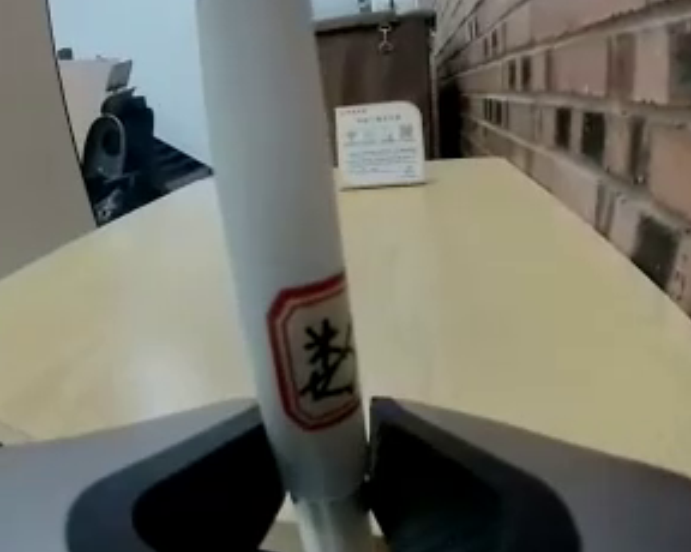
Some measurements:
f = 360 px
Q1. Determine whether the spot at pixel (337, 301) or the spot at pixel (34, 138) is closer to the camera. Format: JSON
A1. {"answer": "spot at pixel (337, 301)"}

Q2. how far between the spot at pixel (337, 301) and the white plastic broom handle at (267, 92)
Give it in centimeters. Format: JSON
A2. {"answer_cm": 4.3}

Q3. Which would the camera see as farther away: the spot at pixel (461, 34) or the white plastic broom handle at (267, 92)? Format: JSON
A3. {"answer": "spot at pixel (461, 34)"}

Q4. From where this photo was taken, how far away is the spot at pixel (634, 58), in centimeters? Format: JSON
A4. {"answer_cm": 17.8}

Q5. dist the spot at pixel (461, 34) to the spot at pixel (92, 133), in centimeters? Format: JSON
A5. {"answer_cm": 223.0}

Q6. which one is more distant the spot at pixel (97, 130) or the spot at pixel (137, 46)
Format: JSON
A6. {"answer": "spot at pixel (137, 46)"}

